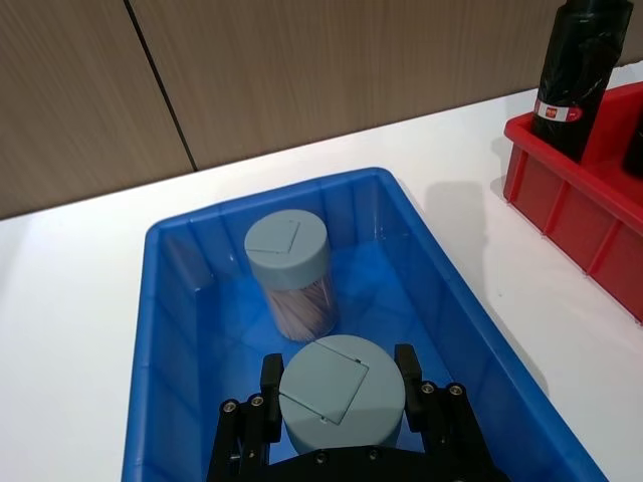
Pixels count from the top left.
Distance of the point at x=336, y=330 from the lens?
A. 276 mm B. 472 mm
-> A.
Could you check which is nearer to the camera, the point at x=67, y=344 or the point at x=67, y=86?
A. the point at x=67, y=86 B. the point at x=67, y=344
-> B.
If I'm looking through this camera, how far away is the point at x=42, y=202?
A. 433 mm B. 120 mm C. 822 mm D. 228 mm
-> A.
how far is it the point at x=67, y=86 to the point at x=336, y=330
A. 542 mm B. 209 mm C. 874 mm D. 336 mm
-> D.
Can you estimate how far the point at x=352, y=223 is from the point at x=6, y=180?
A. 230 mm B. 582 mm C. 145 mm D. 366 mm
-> D.
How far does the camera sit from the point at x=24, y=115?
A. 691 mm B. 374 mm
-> B.
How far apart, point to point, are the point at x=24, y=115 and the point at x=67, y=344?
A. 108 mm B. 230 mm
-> B.
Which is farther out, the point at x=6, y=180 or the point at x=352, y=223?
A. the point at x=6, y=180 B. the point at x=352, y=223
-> A.
